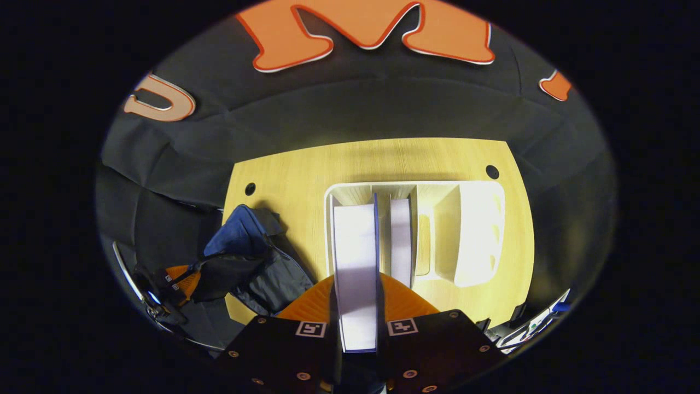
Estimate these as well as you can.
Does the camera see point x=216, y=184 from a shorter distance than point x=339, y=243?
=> no
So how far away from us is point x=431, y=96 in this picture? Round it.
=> about 24 cm
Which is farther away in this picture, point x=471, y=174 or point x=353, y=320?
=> point x=471, y=174
